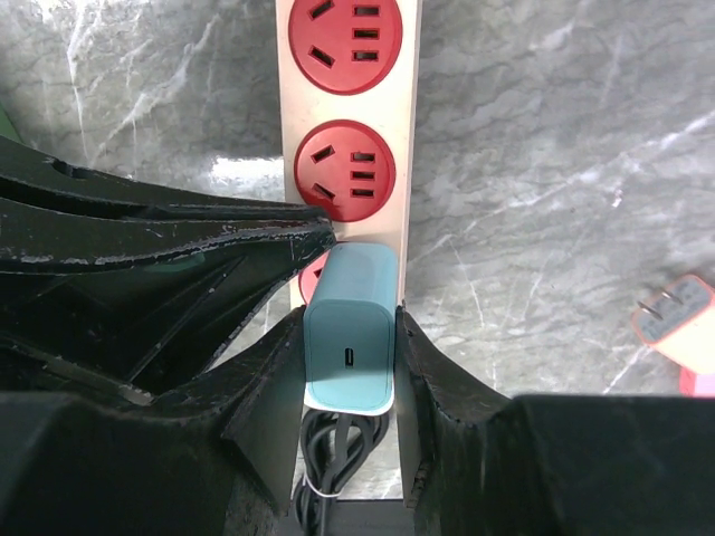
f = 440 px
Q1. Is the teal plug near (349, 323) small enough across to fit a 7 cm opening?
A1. Yes

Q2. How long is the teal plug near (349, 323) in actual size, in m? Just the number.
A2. 0.057

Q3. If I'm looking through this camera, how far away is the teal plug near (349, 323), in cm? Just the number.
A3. 12.7

